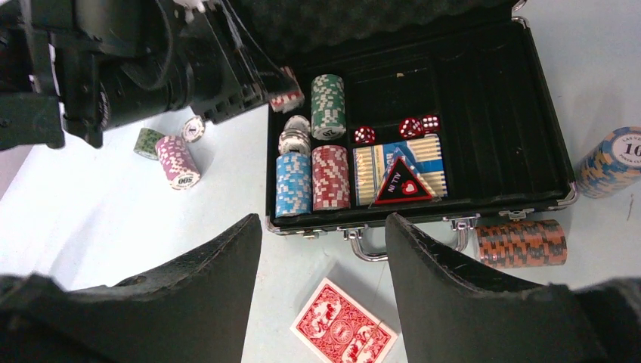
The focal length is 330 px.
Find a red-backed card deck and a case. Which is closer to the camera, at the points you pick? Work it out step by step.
Red-backed card deck: pixel (337, 328), depth: about 31.8 cm
Case: pixel (428, 57), depth: about 37.0 cm
Depths: 31.8 < 37.0
Closer: red-backed card deck
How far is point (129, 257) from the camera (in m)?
0.448
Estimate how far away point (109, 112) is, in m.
0.215
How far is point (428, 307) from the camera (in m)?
0.086
